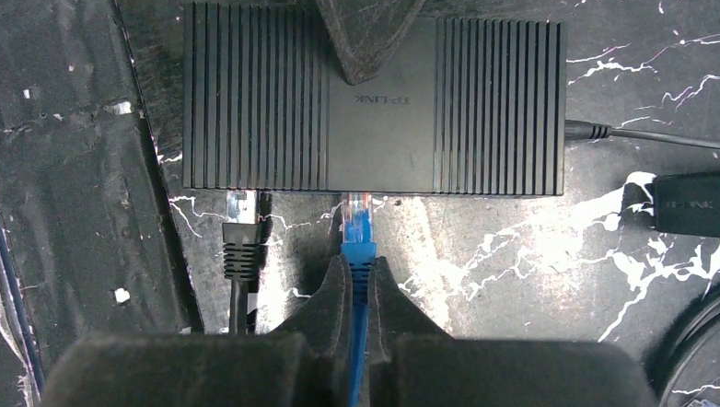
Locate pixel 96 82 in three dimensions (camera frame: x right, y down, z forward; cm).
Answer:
(-10.8, -5.0, 16.5)

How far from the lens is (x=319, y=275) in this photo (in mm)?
169

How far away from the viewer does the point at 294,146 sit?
144mm

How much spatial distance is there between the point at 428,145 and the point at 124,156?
124 millimetres

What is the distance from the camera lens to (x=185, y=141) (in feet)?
0.465

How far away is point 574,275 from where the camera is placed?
177 mm

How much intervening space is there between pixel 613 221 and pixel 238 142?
0.543ft

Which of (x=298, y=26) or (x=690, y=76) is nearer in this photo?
(x=298, y=26)

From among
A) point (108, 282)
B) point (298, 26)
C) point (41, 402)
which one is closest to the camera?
point (41, 402)

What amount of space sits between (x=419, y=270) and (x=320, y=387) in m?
0.128

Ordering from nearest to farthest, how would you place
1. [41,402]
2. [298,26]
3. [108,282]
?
[41,402] < [298,26] < [108,282]

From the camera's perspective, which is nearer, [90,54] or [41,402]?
[41,402]

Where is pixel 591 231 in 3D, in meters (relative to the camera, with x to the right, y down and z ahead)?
(0.105, 0.013, 0.177)

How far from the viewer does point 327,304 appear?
0.095m

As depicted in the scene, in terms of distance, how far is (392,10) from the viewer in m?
0.120

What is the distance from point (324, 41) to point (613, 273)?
161 millimetres

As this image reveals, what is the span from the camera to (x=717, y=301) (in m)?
0.177

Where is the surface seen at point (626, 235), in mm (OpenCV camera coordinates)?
(122, 15, 179)

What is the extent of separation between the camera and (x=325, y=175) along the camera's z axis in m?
0.143

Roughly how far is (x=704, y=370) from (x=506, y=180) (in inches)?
5.62

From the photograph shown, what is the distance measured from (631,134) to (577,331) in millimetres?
92

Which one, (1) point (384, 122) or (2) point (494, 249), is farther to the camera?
(2) point (494, 249)

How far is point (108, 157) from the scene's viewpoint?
16.5 cm
